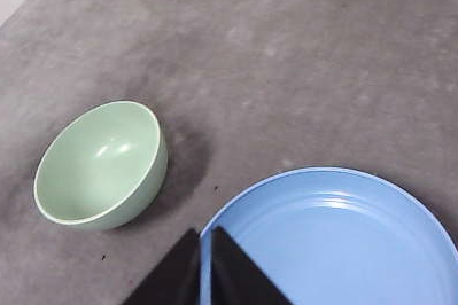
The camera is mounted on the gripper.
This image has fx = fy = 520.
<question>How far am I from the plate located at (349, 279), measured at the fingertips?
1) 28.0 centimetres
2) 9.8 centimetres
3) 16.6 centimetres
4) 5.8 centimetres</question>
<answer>1</answer>
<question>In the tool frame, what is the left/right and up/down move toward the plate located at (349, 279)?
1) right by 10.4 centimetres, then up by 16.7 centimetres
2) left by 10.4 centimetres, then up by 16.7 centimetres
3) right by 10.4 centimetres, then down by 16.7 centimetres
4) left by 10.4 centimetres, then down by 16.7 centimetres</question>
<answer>3</answer>
